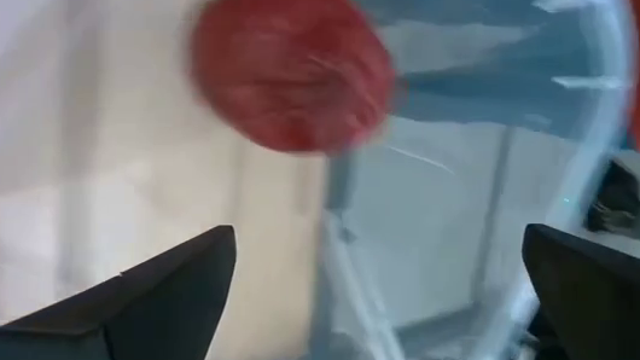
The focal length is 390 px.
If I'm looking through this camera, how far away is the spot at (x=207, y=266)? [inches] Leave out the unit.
3.6
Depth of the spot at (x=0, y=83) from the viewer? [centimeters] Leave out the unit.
16.9
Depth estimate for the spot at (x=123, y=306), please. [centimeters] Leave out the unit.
6.5
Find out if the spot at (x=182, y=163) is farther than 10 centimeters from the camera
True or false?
true
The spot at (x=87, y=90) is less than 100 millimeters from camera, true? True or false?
false
